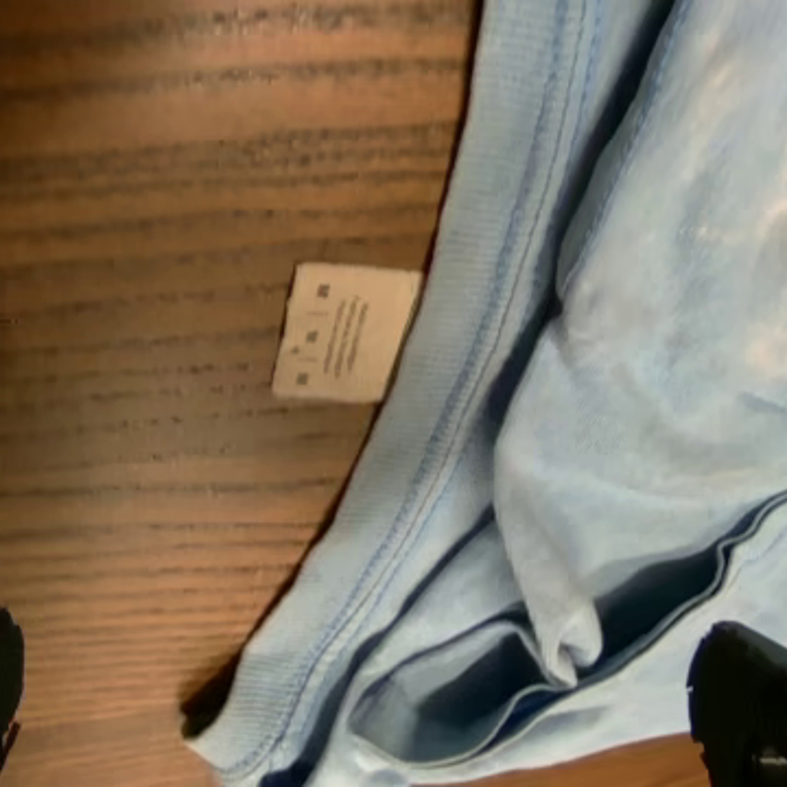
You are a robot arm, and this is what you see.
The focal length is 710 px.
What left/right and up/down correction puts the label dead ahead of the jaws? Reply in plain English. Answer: 0.1 centimeters left and 3.1 centimeters up to line up with the label.
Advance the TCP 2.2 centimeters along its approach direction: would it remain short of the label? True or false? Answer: true
